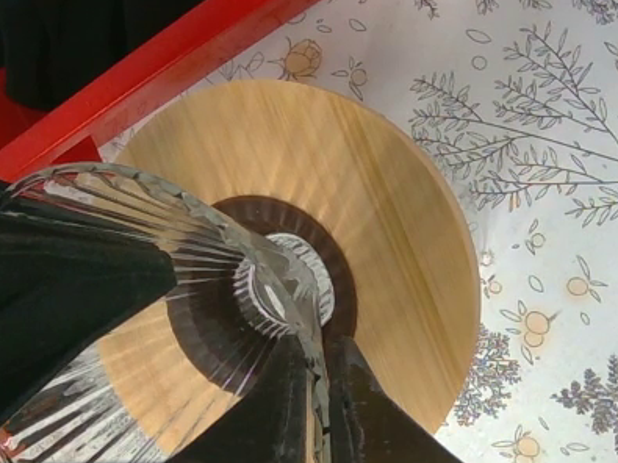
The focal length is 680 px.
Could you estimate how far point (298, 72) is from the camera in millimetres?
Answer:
Roughly 329 millimeters from the viewpoint.
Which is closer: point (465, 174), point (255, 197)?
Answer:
Point (255, 197) is the nearer one.
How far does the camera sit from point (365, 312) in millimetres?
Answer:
176 millimeters or so.
